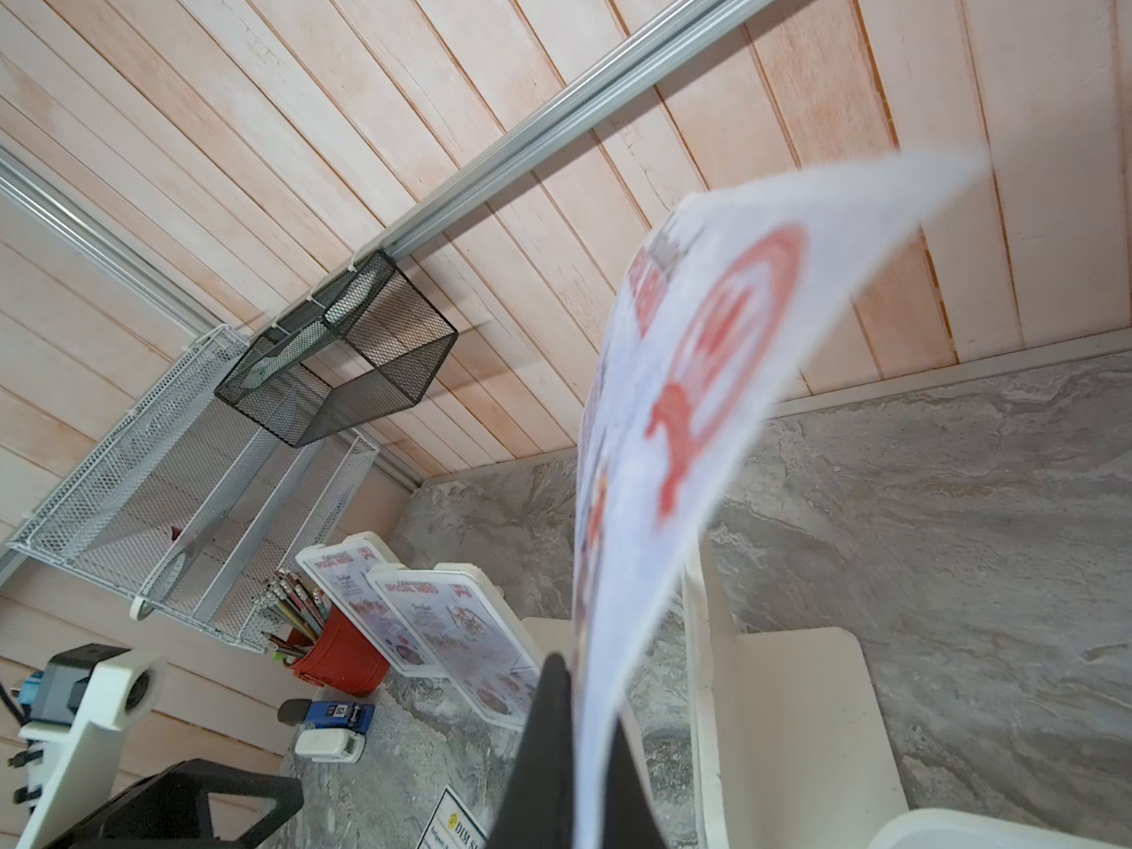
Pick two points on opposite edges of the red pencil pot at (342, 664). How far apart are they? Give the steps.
Actual span ≈ 10.6 cm
Opposite edges: (317, 642), (376, 688)
Apparent span = √((376 - 317)² + (688 - 642)²) = 75 px
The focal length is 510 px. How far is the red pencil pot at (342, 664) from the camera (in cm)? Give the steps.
Depth = focal length × actual span / apparent span = 510 × 10.6 / 75 = 72.1 cm
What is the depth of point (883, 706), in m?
0.364
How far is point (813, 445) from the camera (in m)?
0.525
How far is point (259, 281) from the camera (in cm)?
75.5
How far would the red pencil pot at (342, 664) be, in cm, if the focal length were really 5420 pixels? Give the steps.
Depth = focal length × actual span / apparent span = 5420 × 10.6 / 75 = 766.0 cm
